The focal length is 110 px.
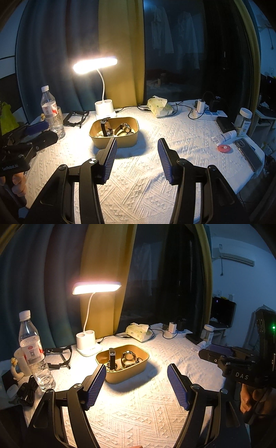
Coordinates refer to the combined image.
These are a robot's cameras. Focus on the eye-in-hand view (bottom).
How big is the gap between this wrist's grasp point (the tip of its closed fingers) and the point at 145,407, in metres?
0.17

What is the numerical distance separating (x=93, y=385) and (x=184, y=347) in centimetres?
51.2

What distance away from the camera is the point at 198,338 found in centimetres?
56.1

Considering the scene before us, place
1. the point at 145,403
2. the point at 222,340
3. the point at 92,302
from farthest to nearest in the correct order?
the point at 222,340
the point at 92,302
the point at 145,403

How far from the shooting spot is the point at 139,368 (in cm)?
31.4

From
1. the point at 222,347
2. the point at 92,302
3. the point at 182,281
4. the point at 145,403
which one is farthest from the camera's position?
the point at 182,281

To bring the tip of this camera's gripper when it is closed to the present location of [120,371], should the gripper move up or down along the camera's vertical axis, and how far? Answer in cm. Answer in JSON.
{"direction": "down", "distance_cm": 5.7}

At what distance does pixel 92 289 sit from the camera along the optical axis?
26.0 cm

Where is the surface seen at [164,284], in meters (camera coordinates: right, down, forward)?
(0.294, -0.551, 1.006)

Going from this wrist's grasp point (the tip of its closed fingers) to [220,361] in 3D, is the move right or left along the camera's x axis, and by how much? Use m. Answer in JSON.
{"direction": "right", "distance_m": 0.127}

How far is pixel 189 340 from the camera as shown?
58.9cm

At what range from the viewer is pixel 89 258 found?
33.2 centimetres

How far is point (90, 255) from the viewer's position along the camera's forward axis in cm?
32.6

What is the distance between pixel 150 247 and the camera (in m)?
0.79

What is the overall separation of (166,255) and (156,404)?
140.2 cm

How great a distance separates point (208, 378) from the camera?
0.31m

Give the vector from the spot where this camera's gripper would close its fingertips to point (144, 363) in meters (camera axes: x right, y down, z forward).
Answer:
(0.024, 0.050, 0.191)

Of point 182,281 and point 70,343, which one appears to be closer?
point 70,343

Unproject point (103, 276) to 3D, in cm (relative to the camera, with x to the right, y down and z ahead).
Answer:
(-14.6, -26.1, 39.4)

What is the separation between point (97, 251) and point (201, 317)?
108.6cm

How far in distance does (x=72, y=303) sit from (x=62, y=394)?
0.45 m

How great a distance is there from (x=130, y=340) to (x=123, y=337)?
0.173ft

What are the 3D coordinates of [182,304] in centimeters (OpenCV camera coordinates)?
(51.7, -36.3, 107.3)

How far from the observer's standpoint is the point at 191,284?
3.125ft

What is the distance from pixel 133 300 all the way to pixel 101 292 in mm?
316

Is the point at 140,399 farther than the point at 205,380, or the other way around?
the point at 205,380

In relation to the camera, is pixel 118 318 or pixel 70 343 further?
pixel 118 318
